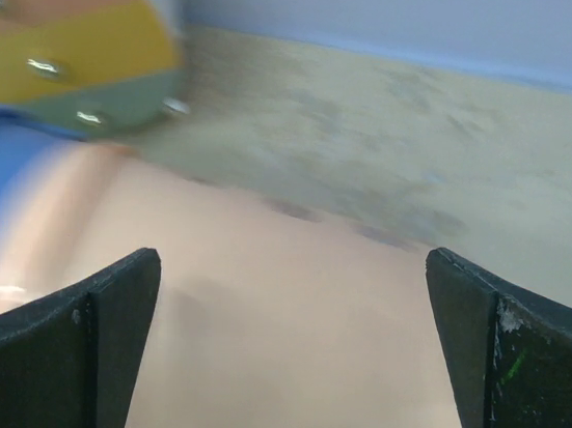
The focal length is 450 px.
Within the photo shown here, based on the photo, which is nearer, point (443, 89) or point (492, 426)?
point (492, 426)

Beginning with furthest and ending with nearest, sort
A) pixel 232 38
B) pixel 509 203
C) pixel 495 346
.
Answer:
pixel 232 38 > pixel 509 203 > pixel 495 346

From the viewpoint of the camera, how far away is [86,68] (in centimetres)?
42.9

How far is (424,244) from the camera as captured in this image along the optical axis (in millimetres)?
423

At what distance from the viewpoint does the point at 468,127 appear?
18.35 inches

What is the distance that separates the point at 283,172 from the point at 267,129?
0.063 metres

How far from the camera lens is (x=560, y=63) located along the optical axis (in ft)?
1.500

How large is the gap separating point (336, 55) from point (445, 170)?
0.201 metres

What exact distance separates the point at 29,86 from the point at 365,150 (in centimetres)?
34.4

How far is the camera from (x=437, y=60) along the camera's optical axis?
20.06 inches

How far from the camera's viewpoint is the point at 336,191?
46.3cm

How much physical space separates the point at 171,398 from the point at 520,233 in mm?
365

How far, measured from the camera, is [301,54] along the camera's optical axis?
1.813ft

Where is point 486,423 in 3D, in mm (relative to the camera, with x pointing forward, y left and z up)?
(103, -47, -49)

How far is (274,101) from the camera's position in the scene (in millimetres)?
528

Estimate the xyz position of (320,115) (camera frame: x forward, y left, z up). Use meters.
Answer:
(0.507, -0.039, 0.112)

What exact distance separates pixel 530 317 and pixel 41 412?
9.3 cm

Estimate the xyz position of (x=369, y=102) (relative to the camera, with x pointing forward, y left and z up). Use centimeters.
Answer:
(50.3, -9.4, 12.7)

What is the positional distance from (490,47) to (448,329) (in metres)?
0.444

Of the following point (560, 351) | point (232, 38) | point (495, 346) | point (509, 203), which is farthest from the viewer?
point (232, 38)

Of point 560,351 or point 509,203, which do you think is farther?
point 509,203

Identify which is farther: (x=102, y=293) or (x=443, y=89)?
(x=443, y=89)

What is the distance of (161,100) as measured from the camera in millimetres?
480
